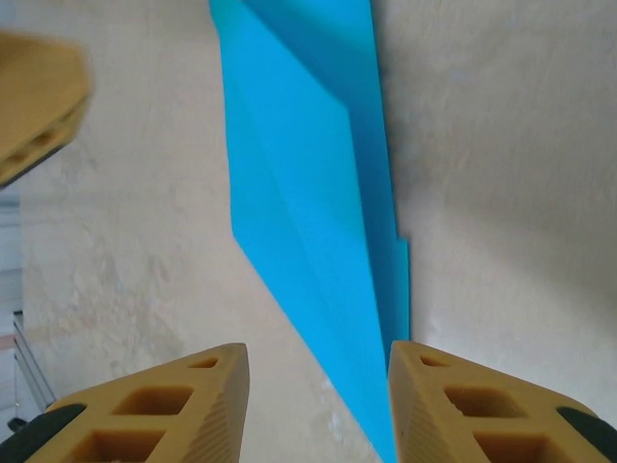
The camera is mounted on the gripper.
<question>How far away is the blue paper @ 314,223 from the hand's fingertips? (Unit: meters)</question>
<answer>roughly 0.064 meters</answer>
